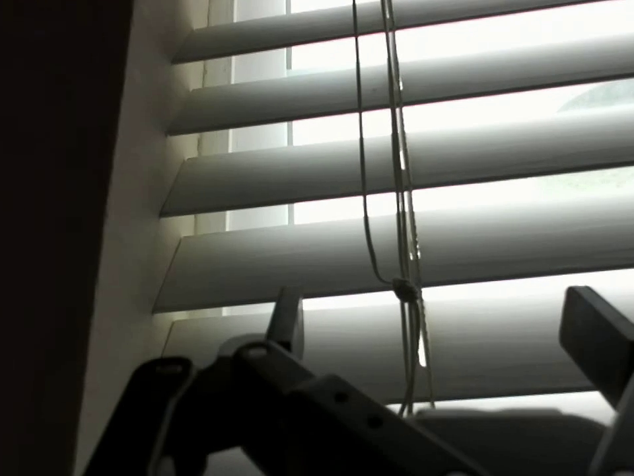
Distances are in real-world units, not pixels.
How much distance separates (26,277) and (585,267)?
211mm

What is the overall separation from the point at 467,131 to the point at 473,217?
43 mm

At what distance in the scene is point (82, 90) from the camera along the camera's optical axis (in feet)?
0.676

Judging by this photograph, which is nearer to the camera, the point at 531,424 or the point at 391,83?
the point at 531,424

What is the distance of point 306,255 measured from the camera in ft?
0.714

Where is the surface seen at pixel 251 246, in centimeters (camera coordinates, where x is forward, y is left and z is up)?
(22.8, 3.0, -0.4)

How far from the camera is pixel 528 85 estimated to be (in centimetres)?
22.0

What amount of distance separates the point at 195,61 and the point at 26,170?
0.112 meters

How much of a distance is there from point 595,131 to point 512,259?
74mm

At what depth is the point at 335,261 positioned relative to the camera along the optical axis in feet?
0.696

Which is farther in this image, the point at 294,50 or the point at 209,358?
the point at 294,50

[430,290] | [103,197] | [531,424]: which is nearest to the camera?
[531,424]

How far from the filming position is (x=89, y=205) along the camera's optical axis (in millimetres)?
186

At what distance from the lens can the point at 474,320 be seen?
19.7 centimetres

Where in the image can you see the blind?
[512, 248]

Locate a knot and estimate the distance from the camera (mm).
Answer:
[405, 290], 197 mm

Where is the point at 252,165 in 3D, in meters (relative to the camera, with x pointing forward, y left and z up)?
(0.238, 0.031, 0.035)

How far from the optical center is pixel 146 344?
0.197m

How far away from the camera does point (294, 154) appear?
239 millimetres
